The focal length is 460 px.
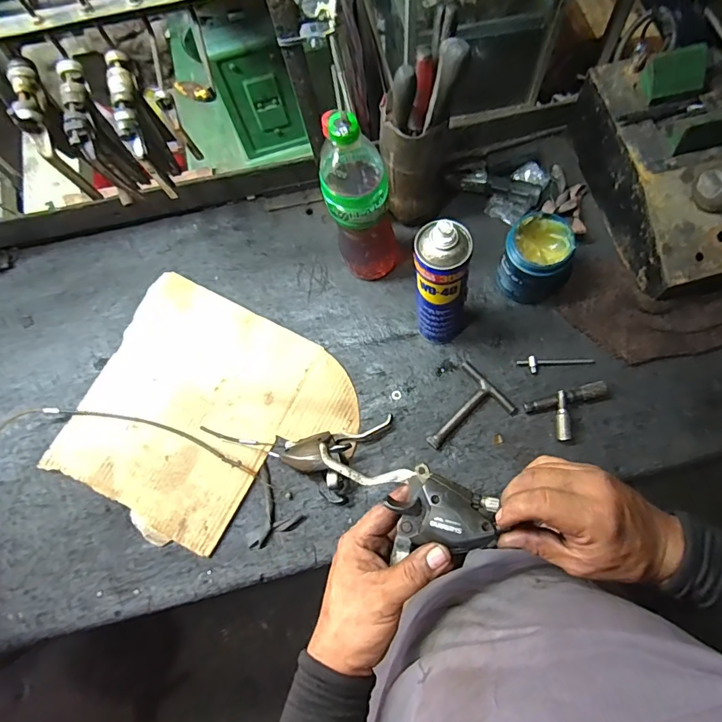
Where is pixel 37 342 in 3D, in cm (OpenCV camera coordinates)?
(-48.5, -2.5, 75.5)

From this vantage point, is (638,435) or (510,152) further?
(510,152)

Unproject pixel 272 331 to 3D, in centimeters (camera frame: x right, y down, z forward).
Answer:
(-12.7, -4.1, 70.8)

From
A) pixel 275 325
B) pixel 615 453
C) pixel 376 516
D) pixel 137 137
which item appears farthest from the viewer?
pixel 275 325

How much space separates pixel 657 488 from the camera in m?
1.535

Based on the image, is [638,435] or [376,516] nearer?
[376,516]

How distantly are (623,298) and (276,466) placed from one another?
0.556 m

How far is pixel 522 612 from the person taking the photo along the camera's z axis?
1.044 feet

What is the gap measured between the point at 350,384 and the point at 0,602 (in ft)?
1.756

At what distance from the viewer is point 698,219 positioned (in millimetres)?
582

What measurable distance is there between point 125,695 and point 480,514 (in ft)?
4.699

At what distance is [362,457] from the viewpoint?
0.641 metres

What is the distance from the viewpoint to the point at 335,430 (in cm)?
65.0

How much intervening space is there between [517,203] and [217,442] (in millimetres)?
584

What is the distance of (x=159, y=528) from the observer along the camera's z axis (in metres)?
0.644

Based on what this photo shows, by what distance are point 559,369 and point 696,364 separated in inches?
7.85

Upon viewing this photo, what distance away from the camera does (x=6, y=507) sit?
67.1cm

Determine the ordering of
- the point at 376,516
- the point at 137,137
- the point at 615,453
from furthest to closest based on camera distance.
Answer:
the point at 615,453 → the point at 137,137 → the point at 376,516

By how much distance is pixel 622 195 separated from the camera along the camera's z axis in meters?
0.651

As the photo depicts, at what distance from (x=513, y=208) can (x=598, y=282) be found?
0.184 meters

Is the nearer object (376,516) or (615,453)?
(376,516)

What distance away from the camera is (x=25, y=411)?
0.720 metres

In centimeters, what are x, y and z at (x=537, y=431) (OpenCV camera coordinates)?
(25.4, 10.1, 62.0)
